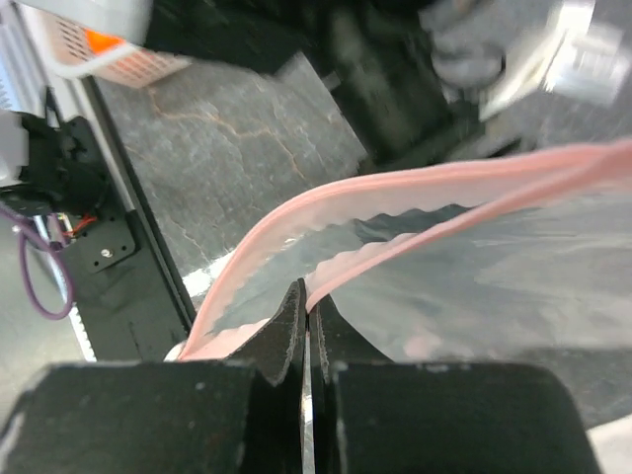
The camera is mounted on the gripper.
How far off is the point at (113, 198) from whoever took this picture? That's 47.1 cm.
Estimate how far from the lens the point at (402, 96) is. 20.9 cm or so.
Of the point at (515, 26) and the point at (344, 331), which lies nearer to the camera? Looks like the point at (344, 331).
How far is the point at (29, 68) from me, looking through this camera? The point at (29, 68) sits about 52.1 cm away.
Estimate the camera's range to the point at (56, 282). Looks like 47.7 cm.
